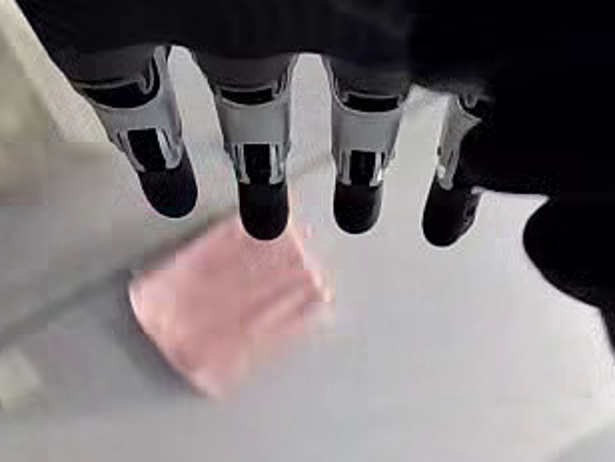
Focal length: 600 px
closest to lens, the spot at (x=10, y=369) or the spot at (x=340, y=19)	spot at (x=340, y=19)
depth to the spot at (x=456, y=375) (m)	1.35
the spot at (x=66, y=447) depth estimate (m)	1.22
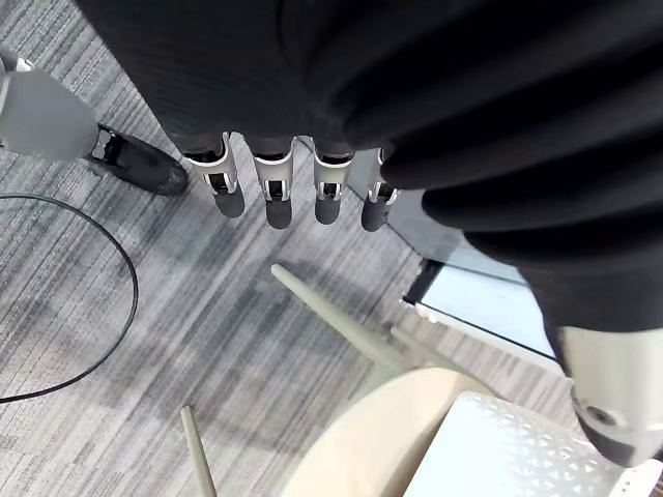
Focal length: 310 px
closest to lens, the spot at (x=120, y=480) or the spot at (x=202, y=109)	spot at (x=202, y=109)
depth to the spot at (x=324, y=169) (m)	0.13
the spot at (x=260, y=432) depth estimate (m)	0.77
